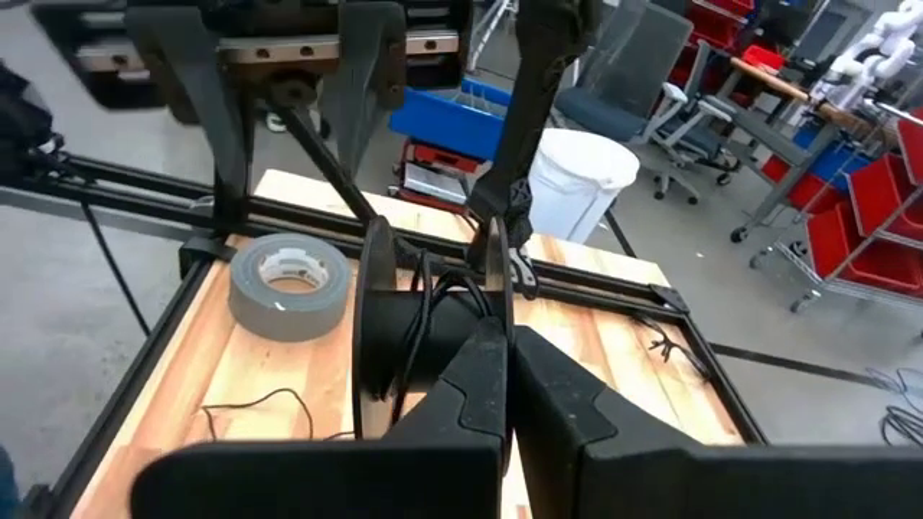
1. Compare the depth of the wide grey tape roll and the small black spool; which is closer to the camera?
The small black spool.
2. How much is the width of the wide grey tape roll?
4.8 inches.
